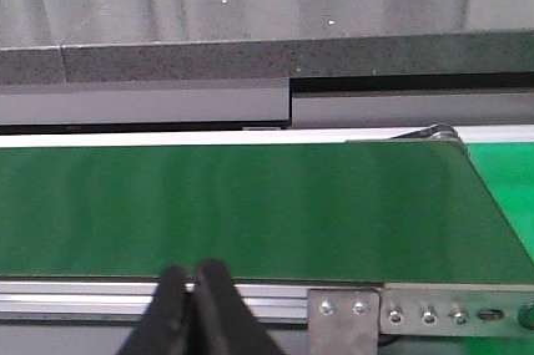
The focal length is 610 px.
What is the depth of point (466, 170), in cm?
36.9
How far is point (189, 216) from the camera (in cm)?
34.9
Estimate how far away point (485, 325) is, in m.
0.28
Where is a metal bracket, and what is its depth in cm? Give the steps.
Position in the image: (342, 313)
Opposite edges: (308, 342), (377, 342)
Apparent size = 377 - 308 = 69 px
Physical size ~ 3.2 cm
Distance from the camera = focal length * physical size / apparent size = 610 * 3.2 / 69 = 28.3 cm
